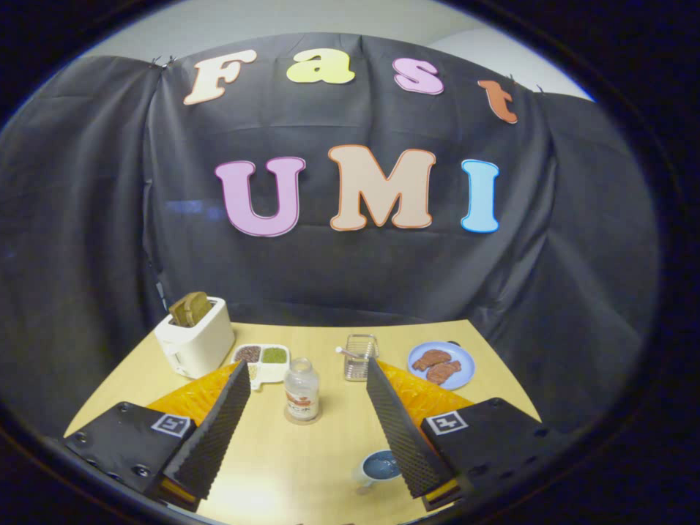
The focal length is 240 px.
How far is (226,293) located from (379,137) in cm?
86.8

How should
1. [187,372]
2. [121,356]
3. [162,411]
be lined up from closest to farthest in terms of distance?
[162,411] → [187,372] → [121,356]

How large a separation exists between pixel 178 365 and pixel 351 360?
43.3 centimetres

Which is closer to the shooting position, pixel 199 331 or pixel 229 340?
pixel 199 331

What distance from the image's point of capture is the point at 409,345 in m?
0.699

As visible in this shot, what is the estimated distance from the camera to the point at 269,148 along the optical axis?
68.0 cm

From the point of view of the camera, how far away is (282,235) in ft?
2.612

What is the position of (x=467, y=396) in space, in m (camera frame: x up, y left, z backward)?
(-0.392, -0.328, -0.482)

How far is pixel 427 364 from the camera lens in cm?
59.1

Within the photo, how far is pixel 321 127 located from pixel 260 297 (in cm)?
74.2

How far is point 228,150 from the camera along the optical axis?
66.1cm

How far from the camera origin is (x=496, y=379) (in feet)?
1.735

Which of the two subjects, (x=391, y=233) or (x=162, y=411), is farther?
(x=391, y=233)

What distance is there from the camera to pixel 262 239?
2.599 ft

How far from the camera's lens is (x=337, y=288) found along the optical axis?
878mm

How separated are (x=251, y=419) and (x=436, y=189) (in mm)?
964

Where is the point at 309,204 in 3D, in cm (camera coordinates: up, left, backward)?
(22.1, 13.0, -76.7)

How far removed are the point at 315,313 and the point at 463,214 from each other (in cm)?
72.4

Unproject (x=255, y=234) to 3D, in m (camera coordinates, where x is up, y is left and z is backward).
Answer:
(0.113, 0.321, -0.777)

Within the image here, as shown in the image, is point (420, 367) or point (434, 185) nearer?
point (420, 367)

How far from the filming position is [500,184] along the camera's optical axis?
80.7 cm

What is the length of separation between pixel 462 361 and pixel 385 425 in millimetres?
642

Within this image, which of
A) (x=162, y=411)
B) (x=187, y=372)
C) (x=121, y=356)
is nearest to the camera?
(x=162, y=411)
